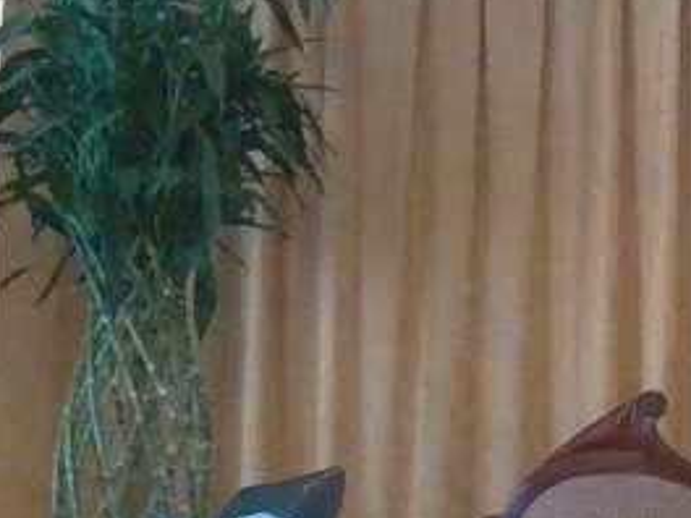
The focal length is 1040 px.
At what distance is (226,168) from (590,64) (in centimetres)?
101.8

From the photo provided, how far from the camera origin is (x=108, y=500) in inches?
88.27

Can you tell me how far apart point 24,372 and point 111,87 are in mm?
1183

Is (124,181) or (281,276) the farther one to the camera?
(281,276)

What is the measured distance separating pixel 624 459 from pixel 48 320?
165.0cm

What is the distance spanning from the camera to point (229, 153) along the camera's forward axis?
211.3 cm

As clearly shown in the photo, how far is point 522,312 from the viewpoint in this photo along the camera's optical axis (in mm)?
2610

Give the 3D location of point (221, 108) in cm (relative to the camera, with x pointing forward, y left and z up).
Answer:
(193.6, 21.7, 27.4)

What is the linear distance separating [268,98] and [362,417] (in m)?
0.952

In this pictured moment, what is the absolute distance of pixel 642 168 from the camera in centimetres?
252.5

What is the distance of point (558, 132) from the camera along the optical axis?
102.38 inches

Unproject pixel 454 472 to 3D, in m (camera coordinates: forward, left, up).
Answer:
(2.663, -0.283, -0.550)

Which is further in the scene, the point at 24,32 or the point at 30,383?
the point at 30,383

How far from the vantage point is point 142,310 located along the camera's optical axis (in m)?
2.143

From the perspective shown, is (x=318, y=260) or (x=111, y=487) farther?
(x=318, y=260)

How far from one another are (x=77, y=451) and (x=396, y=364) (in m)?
0.868

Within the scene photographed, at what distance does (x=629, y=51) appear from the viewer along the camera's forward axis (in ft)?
8.379

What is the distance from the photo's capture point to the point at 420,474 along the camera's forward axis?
2.695 meters

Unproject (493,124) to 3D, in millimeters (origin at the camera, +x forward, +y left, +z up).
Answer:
(2650, -384, 350)

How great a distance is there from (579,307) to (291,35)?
3.159 feet

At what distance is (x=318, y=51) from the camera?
9.118 ft
